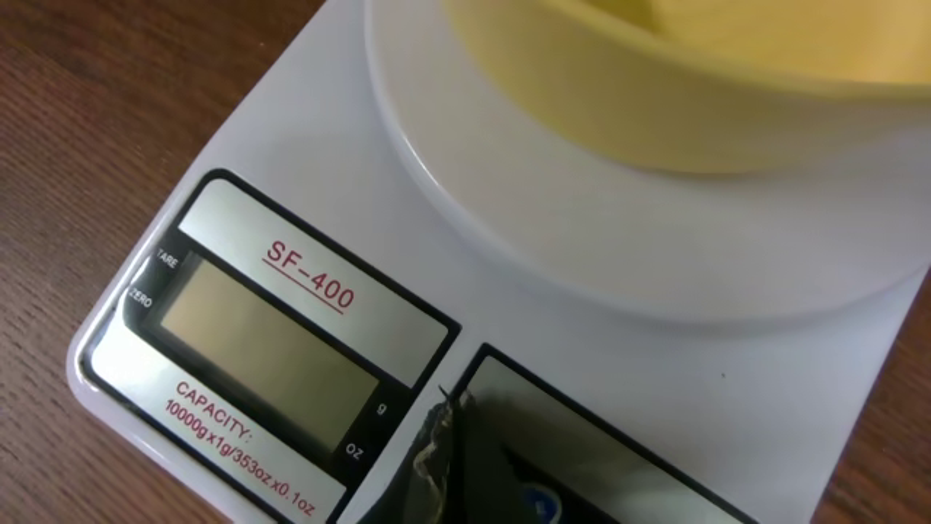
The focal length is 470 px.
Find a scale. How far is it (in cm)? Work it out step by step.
Pixel: (298, 261)
Edge pixels: (167, 201), (820, 496)
Size in pixels = √((820 − 167)² + (496 − 201)²) = 717 px
Actual size ≈ 15.4 cm
Distance = focal length × actual size / size in pixels = 470 × 15.4 / 717 = 10.1 cm
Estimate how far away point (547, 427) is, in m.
0.10
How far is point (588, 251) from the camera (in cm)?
9.1
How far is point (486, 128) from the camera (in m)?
0.10
